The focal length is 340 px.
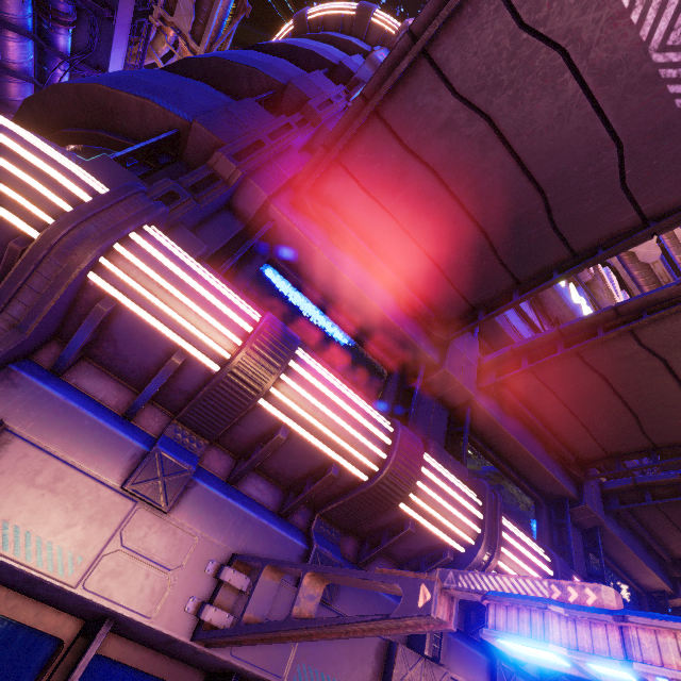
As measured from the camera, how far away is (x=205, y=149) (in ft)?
15.6

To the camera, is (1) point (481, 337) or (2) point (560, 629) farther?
(1) point (481, 337)

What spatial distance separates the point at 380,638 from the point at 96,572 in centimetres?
287

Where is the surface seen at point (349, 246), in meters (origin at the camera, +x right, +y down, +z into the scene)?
(0.16, -1.62, 5.87)

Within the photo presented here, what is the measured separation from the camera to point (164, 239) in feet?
9.50

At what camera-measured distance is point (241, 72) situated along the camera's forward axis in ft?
22.3

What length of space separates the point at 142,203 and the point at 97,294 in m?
0.84

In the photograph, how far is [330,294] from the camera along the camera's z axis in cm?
586

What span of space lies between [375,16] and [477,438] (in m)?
13.7

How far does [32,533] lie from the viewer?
7.72 feet

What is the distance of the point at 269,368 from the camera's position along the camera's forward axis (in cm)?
297

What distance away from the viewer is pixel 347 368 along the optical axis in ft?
19.1

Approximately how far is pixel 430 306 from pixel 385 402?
201 centimetres

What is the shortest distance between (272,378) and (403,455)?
1.61 metres

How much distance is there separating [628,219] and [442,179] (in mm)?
2516

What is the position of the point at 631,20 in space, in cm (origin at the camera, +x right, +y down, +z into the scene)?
(289, -317, 338)

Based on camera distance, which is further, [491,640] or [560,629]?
[491,640]

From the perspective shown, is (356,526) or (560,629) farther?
(356,526)

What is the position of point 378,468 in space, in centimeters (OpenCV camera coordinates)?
(38, 130, 345)

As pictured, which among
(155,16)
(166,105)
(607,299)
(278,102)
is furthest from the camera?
(155,16)

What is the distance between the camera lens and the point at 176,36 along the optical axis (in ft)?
51.4

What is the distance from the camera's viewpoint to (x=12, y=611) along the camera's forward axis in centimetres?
251

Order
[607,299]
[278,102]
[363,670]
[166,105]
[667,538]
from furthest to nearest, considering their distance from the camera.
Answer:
[607,299] > [667,538] > [278,102] > [166,105] > [363,670]
